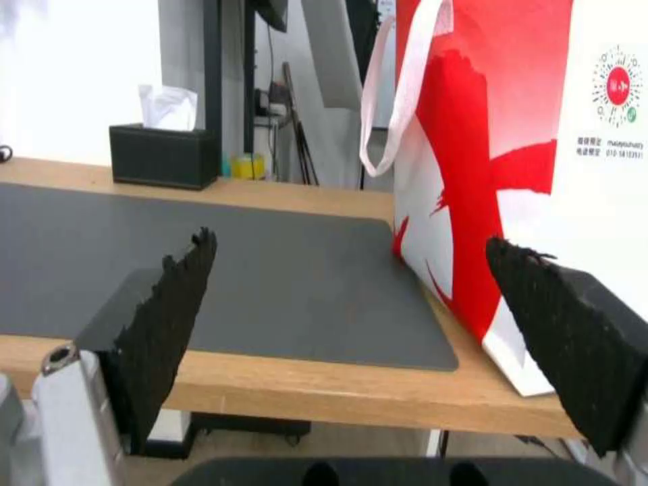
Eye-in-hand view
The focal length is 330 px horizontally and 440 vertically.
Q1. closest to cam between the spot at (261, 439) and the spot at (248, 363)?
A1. The spot at (248, 363).

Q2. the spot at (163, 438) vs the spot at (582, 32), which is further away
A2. The spot at (163, 438).

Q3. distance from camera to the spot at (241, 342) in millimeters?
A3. Approximately 312 mm.

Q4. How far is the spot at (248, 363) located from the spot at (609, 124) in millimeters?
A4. Approximately 327 mm.

